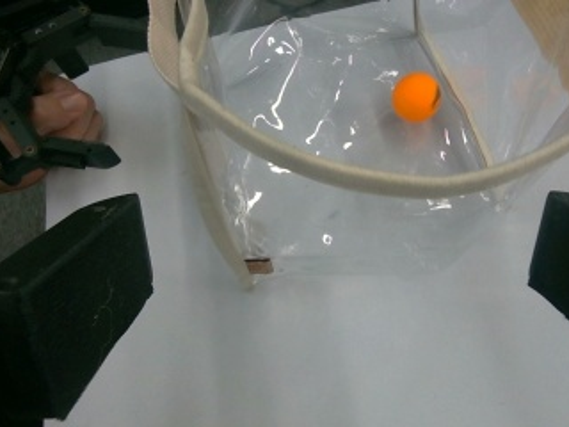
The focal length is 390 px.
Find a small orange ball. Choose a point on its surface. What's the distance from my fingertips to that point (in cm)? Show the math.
Where the fingertips would meet: at (342, 235), depth ≈ 11.2 cm
Small orange ball: at (416, 93), depth ≈ 33.8 cm
Ahead = object depth − fingertip depth = 33.8 − 11.2 = 22.6 cm
Right of the fingertips ≈ 8.3 cm
Down from the fingertips ≈ -11.1 cm
Distance = √(ahead² + right² + down²) = √(22.6² + 8.3² + (-11.1)²) = 26.5 cm
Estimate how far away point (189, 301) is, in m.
0.313
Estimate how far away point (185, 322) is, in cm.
30.7
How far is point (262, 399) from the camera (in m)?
0.284
